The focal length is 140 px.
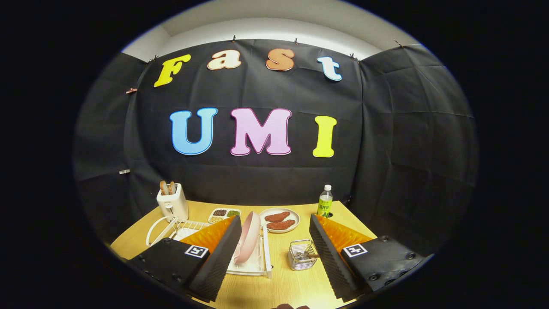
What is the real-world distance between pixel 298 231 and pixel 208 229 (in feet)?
1.788

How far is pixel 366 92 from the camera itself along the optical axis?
0.812 meters

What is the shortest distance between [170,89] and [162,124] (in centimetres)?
29.1

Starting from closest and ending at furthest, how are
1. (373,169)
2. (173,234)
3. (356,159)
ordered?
(173,234) < (373,169) < (356,159)

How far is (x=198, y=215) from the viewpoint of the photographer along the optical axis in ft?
1.998

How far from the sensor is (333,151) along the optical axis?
880mm

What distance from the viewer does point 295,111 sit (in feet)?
2.600

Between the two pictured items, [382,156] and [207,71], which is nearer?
[207,71]

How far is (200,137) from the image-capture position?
718 millimetres

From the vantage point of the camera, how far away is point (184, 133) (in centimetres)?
69.3

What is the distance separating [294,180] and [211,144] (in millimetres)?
554

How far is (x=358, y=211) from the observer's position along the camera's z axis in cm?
92.1

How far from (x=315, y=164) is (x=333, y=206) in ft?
1.055

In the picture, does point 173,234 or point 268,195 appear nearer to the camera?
point 173,234

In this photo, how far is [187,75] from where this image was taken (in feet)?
2.028

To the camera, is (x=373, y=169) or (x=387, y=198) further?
(x=373, y=169)

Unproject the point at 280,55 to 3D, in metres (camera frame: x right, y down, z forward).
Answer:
(0.015, -0.834, 0.704)

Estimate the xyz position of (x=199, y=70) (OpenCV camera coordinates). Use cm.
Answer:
(-52.0, -68.3, 63.0)

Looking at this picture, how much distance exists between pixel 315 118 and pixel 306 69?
1.385ft

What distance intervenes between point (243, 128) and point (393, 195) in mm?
1071

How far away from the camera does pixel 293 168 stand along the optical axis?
848mm

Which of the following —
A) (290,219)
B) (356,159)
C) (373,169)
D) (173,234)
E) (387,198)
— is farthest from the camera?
(356,159)

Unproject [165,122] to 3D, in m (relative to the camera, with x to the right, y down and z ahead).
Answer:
(-0.717, -0.273, 0.651)
